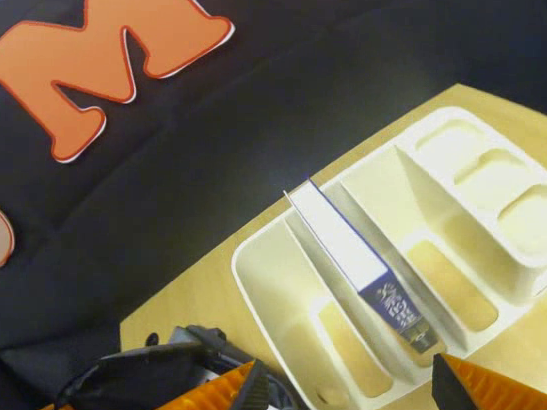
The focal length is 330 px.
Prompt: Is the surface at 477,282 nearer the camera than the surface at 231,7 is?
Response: Yes

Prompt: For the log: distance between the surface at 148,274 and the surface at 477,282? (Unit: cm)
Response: 70.6 centimeters

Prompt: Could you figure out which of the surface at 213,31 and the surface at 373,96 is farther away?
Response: The surface at 373,96

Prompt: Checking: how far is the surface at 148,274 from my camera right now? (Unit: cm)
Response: 73.5 centimeters

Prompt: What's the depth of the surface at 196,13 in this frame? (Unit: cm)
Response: 40.5 centimeters

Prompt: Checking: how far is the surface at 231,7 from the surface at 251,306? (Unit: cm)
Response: 49.5 centimeters

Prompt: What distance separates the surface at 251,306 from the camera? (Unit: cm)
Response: 33.8 centimeters

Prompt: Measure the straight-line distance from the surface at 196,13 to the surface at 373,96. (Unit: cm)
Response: 41.0 centimeters

